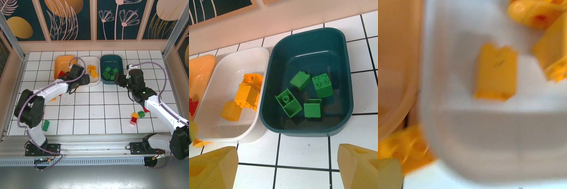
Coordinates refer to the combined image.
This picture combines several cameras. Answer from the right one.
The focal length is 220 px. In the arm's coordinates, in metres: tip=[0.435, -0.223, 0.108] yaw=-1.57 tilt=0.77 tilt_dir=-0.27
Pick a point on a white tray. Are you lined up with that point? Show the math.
White tray: at (450, 139)
Going straight down, the gripper lands at: (461, 160)
Error right in the picture ≈ -0.010 m
Error up in the picture ≈ 0.018 m
Picture right, in the arm's axes = (cos(yaw), sin(yaw)) = (cos(-1.57), sin(-1.57)) = (0.001, -1.000)
Picture up, in the arm's axes = (-sin(yaw), cos(yaw)) = (1.000, 0.001)
Move = error right × picture right + error up × picture up = -0.010 × (0.001, -1.000) + 0.018 × (1.000, 0.001) = (0.018, 0.010) m
Goal = tip + move = (0.435, -0.223) + (0.018, 0.010) = (0.453, -0.213) m
Distance to move = √(0.018² + 0.010²) = 0.021 m
Lined up (within 0.02 m)? 0.021 ≥ 0.02, so no
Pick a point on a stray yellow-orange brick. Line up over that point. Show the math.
Stray yellow-orange brick: at (403, 148)
Going straight down, the gripper lands at: (461, 160)
Error right in the picture ≈ -0.046 m
Error up in the picture ≈ 0.009 m
Picture right, in the arm's axes = (cos(yaw), sin(yaw)) = (cos(-1.57), sin(-1.57)) = (0.001, -1.000)
Picture up, in the arm's axes = (-sin(yaw), cos(yaw)) = (1.000, 0.001)
Move = error right × picture right + error up × picture up = -0.046 × (0.001, -1.000) + 0.009 × (1.000, 0.001) = (0.009, 0.046) m
Goal = tip + move = (0.435, -0.223) + (0.009, 0.046) = (0.444, -0.177) m
Distance to move = √(0.009² + 0.046²) = 0.047 m
Already lined up (within 0.02 m)? 0.047 ≥ 0.02, so no
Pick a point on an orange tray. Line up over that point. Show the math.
Orange tray: at (378, 12)
Going straight down, the gripper lands at: (461, 160)
Error right in the picture ≈ -0.081 m
Error up in the picture ≈ 0.129 m
Picture right, in the arm's axes = (cos(yaw), sin(yaw)) = (cos(-1.57), sin(-1.57)) = (0.001, -1.000)
Picture up, in the arm's axes = (-sin(yaw), cos(yaw)) = (1.000, 0.001)
Move = error right × picture right + error up × picture up = -0.081 × (0.001, -1.000) + 0.129 × (1.000, 0.001) = (0.129, 0.081) m
Goal = tip + move = (0.435, -0.223) + (0.129, 0.081) = (0.564, -0.142) m
Distance to move = √(0.129² + 0.081²) = 0.152 m
Already lined up (within 0.02 m)? 0.152 ≥ 0.02, so no
